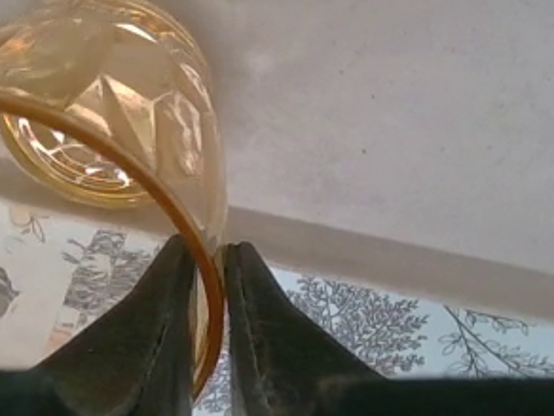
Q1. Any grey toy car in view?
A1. No

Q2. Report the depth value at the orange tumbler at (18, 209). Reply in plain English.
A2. The orange tumbler at (18, 209) appears at a camera distance of 20.9 cm.

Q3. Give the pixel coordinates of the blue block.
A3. I can't tell, because I don't see any blue block.

